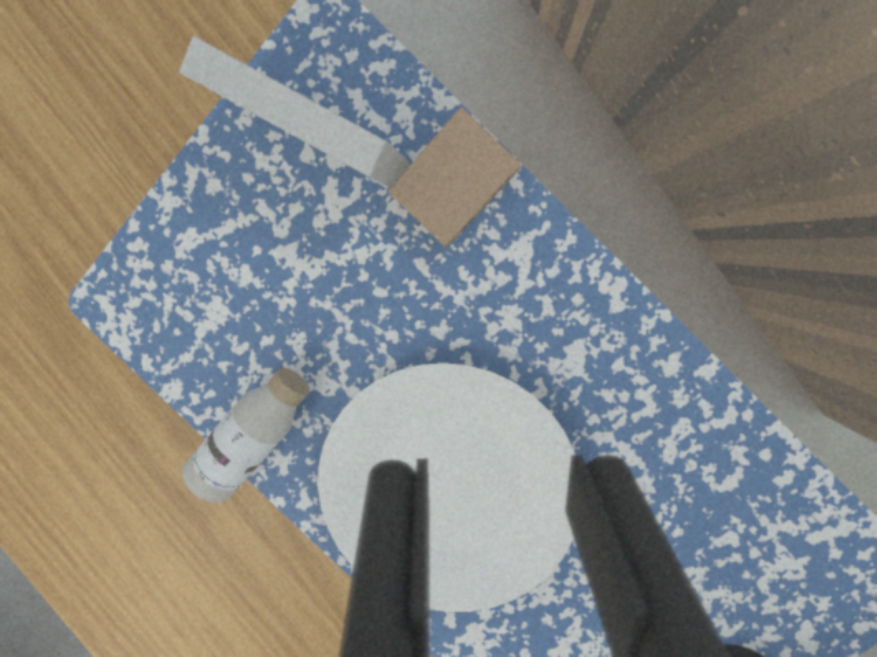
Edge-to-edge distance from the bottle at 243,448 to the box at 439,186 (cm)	15.9 cm
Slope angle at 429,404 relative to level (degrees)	21 degrees
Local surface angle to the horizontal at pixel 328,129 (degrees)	0 degrees
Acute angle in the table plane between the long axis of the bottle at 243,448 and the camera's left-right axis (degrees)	48 degrees
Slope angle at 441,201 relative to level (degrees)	0 degrees
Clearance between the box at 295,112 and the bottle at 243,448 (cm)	16.4 cm
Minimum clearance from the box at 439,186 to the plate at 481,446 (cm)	8.8 cm
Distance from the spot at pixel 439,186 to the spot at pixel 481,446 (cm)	20.7 cm
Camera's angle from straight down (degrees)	11 degrees
